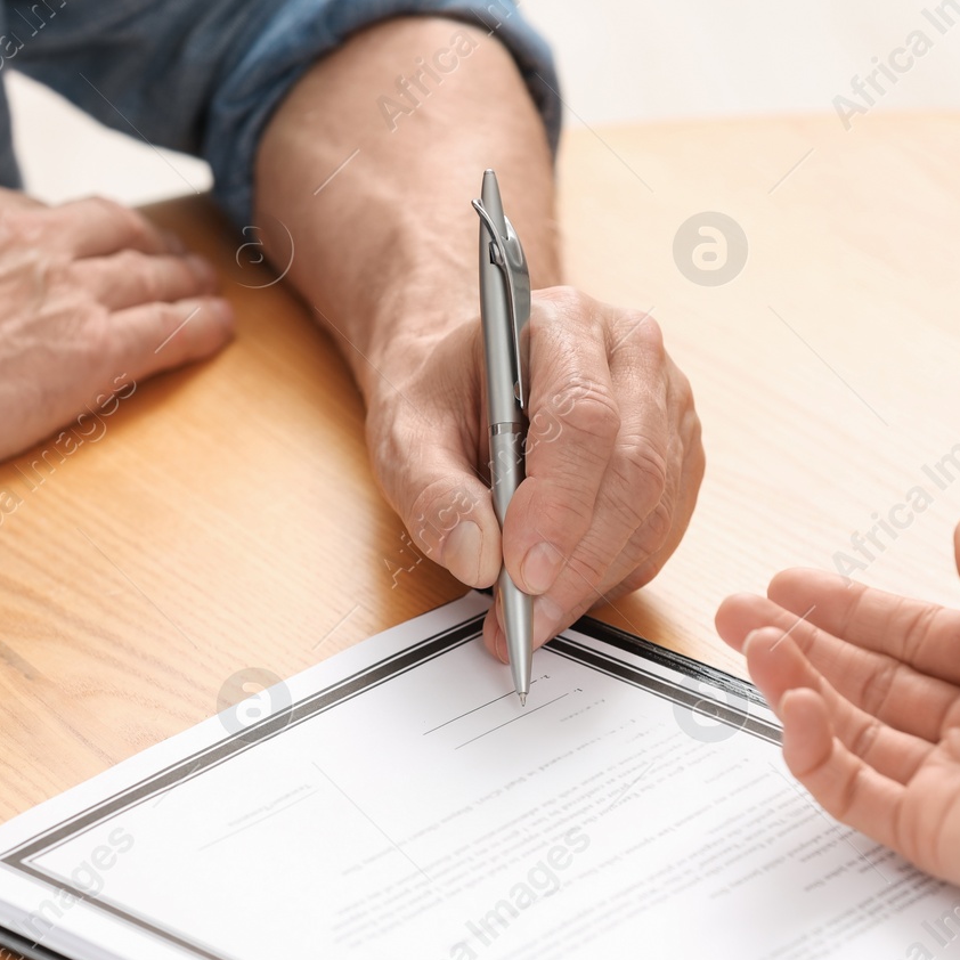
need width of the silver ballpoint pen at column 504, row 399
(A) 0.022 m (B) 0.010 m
(B)
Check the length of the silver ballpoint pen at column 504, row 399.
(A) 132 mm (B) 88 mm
(A)
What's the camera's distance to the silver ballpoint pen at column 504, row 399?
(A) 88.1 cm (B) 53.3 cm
(B)
